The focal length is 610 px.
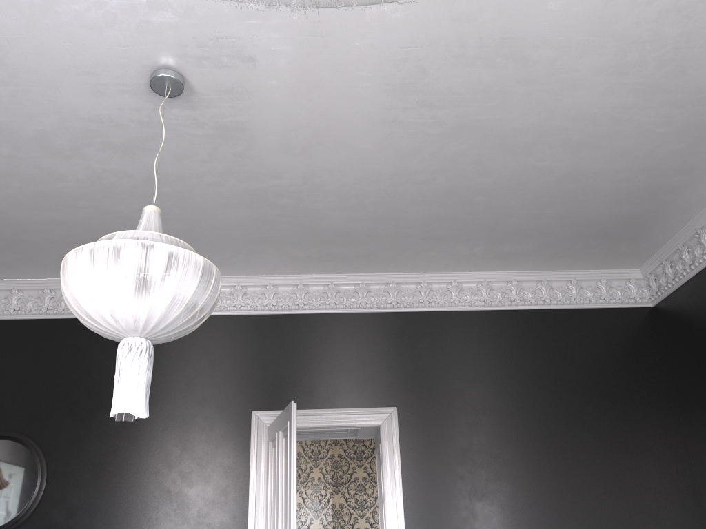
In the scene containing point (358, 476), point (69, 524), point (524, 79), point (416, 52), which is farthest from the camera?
point (358, 476)

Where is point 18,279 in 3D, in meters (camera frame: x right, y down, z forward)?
(-3.38, 0.03, 6.19)

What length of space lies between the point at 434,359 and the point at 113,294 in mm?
3928

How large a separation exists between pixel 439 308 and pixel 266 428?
6.94 ft

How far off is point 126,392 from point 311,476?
11.8 meters

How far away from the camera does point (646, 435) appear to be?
5.90m

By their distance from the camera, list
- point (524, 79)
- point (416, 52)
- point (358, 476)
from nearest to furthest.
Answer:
1. point (416, 52)
2. point (524, 79)
3. point (358, 476)

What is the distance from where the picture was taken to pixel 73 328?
241 inches

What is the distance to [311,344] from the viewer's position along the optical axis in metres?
6.15

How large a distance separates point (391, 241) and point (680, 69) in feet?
8.97

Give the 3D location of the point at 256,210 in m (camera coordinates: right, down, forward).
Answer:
(-0.81, -0.56, 5.13)

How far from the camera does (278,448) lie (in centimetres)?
521

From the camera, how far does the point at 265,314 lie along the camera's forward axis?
6.26m

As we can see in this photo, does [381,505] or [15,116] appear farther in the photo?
[381,505]

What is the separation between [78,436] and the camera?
5.69 meters

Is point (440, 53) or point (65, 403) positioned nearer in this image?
point (440, 53)

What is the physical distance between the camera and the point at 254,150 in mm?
4383

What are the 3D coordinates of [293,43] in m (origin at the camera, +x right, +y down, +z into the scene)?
(-0.34, -1.33, 3.49)

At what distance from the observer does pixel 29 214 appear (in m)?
5.06

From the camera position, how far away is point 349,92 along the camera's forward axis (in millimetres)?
3871

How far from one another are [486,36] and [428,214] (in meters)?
1.99

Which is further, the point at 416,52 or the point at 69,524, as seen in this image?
the point at 69,524

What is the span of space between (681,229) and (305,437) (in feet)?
13.8
